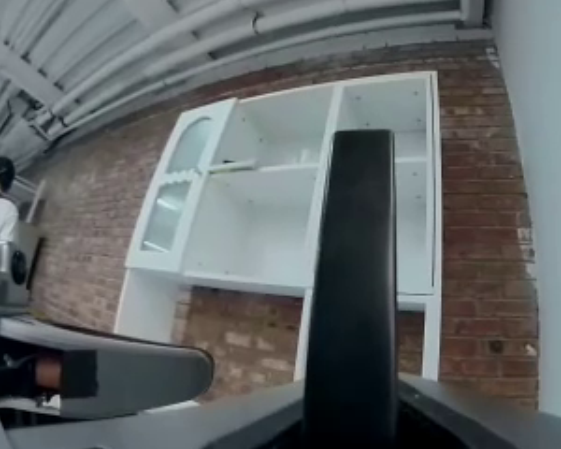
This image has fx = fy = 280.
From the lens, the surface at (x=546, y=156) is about 546 millimeters away.
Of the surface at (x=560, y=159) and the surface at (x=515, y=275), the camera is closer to the surface at (x=560, y=159).
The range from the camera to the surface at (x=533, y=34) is 535 millimeters.
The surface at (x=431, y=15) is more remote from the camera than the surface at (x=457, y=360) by 350 millimeters.
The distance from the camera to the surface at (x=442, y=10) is 981 millimeters.
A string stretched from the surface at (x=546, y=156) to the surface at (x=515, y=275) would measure 379 millimeters.
